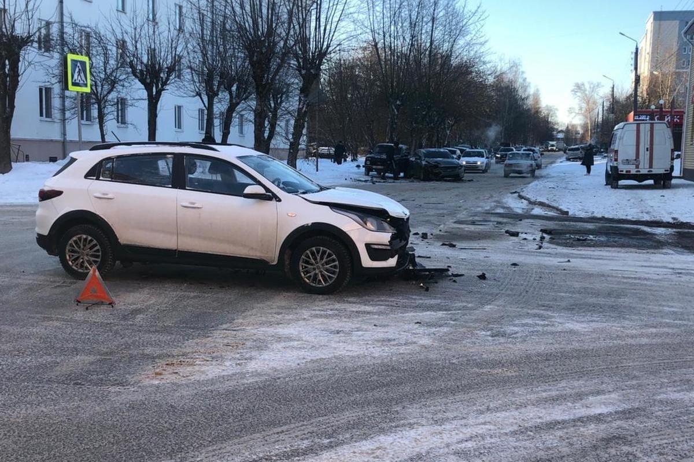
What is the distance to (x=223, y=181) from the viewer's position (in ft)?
23.4

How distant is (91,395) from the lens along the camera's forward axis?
4.16 m

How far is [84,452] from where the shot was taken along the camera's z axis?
337 cm

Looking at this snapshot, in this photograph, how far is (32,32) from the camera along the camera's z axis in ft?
89.7

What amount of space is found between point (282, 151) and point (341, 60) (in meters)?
12.0

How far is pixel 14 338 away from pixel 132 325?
38.4 inches

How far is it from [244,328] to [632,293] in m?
4.58

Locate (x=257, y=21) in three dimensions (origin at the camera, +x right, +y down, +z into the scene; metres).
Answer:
(-3.13, -7.31, 21.47)

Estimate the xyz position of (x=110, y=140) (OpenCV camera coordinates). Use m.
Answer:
(-13.77, -5.26, 35.91)

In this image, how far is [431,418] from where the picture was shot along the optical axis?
3830 mm

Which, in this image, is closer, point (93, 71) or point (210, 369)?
point (210, 369)

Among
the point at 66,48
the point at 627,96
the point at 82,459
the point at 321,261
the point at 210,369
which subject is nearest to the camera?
the point at 82,459

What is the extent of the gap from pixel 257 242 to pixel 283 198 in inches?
22.3

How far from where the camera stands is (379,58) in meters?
40.8

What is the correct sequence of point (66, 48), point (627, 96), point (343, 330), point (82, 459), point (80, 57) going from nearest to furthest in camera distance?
point (82, 459)
point (343, 330)
point (80, 57)
point (66, 48)
point (627, 96)

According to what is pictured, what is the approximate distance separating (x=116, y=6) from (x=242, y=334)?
116ft

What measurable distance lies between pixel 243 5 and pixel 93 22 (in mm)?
16253

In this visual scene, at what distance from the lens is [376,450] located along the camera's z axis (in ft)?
11.2

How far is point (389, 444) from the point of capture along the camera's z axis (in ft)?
11.4

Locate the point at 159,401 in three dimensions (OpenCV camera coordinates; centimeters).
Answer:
(-123, 112, 407)

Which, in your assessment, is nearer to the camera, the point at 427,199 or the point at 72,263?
the point at 72,263

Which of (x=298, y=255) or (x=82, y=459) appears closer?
(x=82, y=459)

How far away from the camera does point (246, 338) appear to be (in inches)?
213
